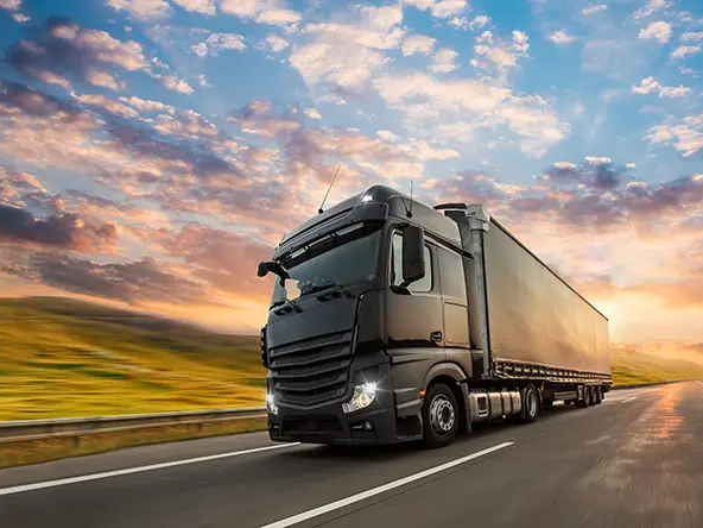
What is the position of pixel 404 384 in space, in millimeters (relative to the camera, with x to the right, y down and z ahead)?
(713, 1644, 8027)

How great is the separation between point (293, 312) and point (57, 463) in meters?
3.87

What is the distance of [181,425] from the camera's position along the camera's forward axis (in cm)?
1108

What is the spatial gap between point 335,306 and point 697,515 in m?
4.63

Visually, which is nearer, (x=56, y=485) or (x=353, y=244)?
(x=56, y=485)

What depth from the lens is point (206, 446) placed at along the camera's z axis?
31.7 feet

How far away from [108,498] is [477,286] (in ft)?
23.1

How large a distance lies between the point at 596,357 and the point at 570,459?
17947 mm

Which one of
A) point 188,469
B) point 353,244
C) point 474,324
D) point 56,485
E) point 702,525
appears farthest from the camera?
point 474,324

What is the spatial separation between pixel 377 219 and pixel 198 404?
422 inches

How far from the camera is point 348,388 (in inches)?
306

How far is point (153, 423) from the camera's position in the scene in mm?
10428

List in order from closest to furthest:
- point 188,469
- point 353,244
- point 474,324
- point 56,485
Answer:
1. point 56,485
2. point 188,469
3. point 353,244
4. point 474,324

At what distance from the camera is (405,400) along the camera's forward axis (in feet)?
26.3

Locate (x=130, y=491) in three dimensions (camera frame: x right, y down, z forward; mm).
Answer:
(-2184, 2245, 5630)

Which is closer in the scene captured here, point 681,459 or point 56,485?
point 56,485

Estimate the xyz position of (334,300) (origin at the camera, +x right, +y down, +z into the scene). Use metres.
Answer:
(-0.24, 0.50, 8.08)

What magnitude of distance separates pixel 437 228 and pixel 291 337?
299 centimetres

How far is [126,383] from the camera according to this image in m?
17.6

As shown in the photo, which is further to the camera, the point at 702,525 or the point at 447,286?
the point at 447,286

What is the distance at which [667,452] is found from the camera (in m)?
8.32

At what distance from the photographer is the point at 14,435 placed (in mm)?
7600

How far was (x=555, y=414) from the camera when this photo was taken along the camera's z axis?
1728cm
